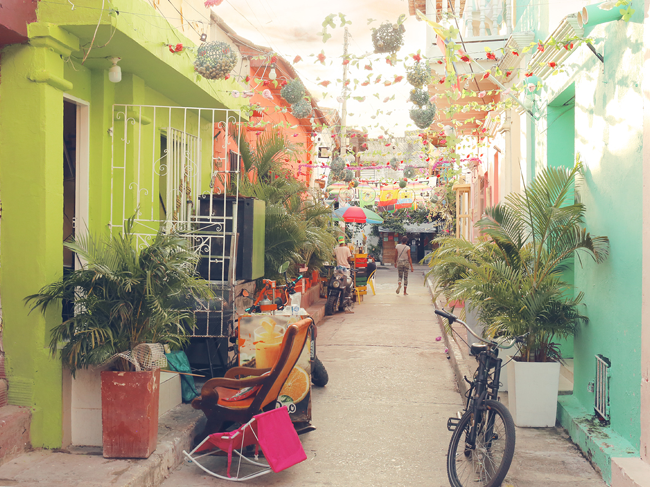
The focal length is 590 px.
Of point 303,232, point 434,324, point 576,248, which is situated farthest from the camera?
point 434,324

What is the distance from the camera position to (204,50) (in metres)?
5.54

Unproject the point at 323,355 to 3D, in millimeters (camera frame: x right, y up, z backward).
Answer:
(-20, -1727, -9007)

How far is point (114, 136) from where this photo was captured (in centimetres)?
604

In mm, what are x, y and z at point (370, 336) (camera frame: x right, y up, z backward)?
(826, -1703, -10742)

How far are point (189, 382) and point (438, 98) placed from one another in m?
8.12

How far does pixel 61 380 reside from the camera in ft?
14.2

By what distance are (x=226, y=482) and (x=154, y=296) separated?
4.80 ft

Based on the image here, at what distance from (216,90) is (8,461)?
5.08 metres

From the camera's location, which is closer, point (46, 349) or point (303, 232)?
point (46, 349)

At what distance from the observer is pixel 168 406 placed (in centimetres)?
534

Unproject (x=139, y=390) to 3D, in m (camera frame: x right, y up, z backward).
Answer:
(-1.30, -1.03, -4.06)

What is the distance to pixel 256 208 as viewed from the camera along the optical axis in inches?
258

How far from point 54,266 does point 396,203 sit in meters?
18.3

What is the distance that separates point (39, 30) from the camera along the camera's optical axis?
425 cm

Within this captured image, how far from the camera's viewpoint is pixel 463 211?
19394mm

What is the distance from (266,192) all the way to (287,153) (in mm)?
1425

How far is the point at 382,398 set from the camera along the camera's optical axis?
6625mm

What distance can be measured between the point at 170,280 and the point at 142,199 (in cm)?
257

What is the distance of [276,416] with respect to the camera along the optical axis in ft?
14.2

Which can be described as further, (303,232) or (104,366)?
(303,232)

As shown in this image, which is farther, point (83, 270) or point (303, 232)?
point (303, 232)

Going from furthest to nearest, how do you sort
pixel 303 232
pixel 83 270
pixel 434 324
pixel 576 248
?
pixel 434 324, pixel 303 232, pixel 576 248, pixel 83 270
